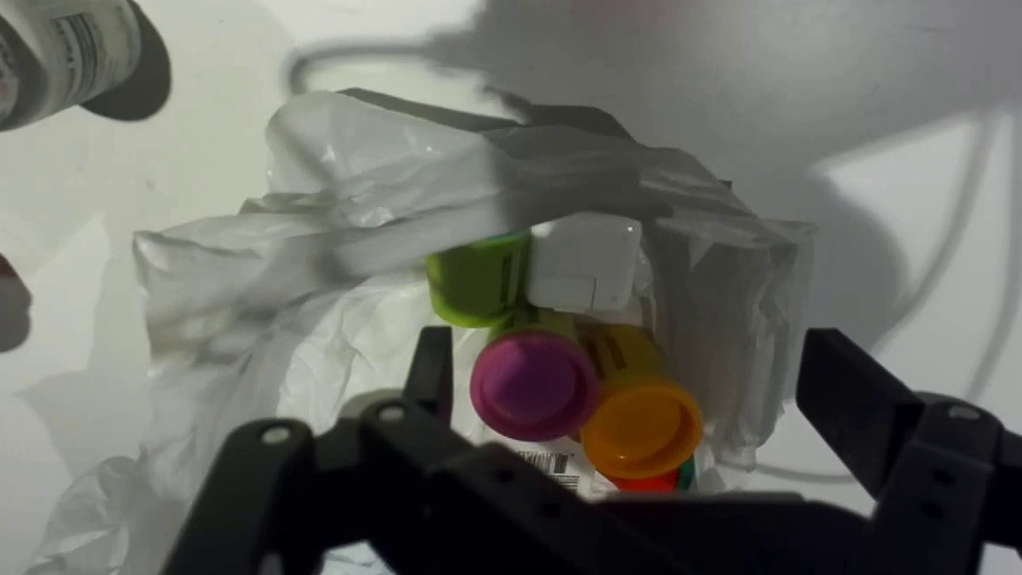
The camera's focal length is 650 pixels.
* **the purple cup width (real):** 50 millimetres
